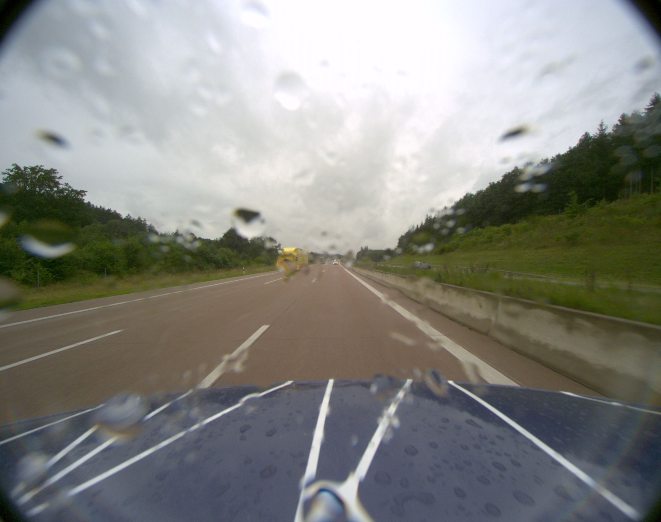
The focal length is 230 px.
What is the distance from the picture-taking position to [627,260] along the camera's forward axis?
22.7 meters

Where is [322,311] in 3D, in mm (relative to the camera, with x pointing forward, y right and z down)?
(7804, -307, 1597)

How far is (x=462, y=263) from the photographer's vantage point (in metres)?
49.8

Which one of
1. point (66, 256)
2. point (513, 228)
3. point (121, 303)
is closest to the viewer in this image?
point (121, 303)

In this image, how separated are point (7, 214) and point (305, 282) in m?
57.7

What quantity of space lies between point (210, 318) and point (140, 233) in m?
53.8

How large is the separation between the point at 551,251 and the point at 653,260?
1278 cm

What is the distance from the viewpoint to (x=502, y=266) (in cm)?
3703

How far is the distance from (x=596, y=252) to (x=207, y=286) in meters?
41.5

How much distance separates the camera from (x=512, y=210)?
65.2 m

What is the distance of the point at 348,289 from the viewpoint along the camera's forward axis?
13.2m

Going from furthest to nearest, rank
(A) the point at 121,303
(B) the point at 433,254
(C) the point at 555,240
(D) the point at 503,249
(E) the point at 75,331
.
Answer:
(B) the point at 433,254 → (D) the point at 503,249 → (C) the point at 555,240 → (A) the point at 121,303 → (E) the point at 75,331

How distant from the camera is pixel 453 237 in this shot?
3123 inches

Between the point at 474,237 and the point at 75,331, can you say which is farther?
the point at 474,237

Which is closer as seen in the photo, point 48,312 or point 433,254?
point 48,312

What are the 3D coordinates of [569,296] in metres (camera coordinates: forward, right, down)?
(4.73, 4.85, 0.66)

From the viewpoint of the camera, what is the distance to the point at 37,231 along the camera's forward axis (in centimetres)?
2921

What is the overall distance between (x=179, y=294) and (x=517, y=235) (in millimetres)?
58689

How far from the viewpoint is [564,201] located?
52394 mm

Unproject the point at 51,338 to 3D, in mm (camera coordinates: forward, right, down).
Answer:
(5652, -6824, 1829)

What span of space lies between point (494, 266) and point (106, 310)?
46680 millimetres

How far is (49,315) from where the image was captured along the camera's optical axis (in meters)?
8.32

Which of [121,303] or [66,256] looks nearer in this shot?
[121,303]
